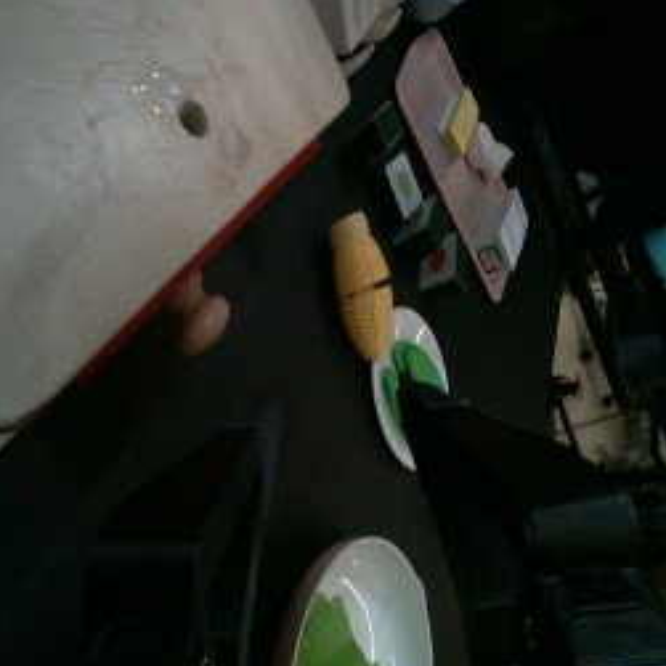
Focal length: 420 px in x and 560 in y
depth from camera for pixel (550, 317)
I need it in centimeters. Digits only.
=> 59.6
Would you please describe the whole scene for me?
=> A robot gripper is above a dark table that holds toy food, a white plate and a white bowl with green items in them. A pale board with a red edge is at the upper left, and a pink tray with small objects on it is at the upper right. Several small dark and white blocks sit beside the tray.
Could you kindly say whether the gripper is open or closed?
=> It is open.
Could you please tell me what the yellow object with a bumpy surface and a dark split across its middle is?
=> It appears to be a toy corn cob.
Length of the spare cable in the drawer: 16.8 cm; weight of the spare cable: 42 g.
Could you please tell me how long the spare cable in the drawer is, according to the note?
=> 16.8 cm
